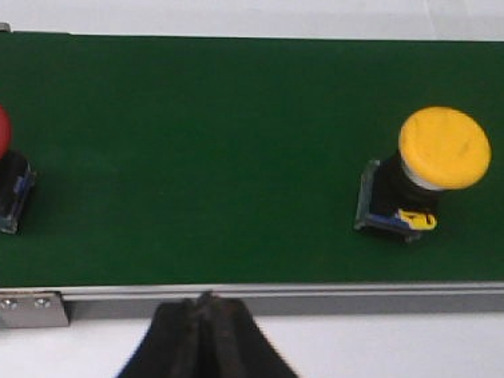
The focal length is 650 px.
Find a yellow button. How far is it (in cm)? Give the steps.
Location: (443, 144)
Opposite edges: (402, 126), (487, 169)
Size in pixels = √((487 - 402)² + (169 - 126)²) = 95 px
True size ≈ 4.0 cm
Distance = focal length · true size / size in pixels = 650 · 4.0 / 95 = 27.4 cm
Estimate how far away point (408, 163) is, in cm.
28.9
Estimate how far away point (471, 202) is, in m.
0.34
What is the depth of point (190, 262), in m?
0.32
